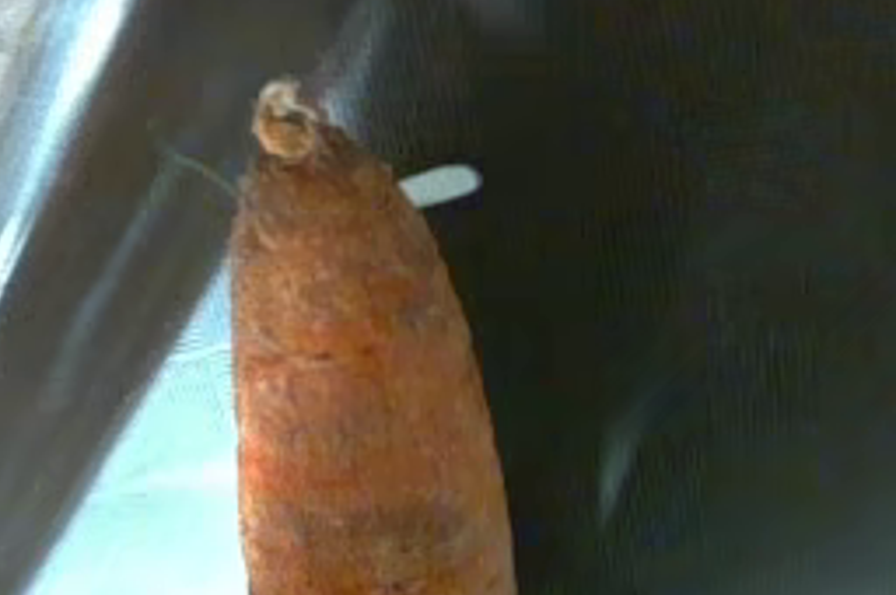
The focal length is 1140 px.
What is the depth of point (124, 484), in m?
0.098
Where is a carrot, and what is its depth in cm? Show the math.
Position in the image: (376, 526)
Opposite edges: (249, 563), (510, 540)
Size in pixels = √((510 - 249)² + (563 - 540)²) = 262 px
True size ≈ 1.8 cm
Distance = focal length · true size / size in pixels = 1140 · 1.8 / 262 = 7.8 cm
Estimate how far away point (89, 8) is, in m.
0.080
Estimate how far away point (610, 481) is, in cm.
8.9
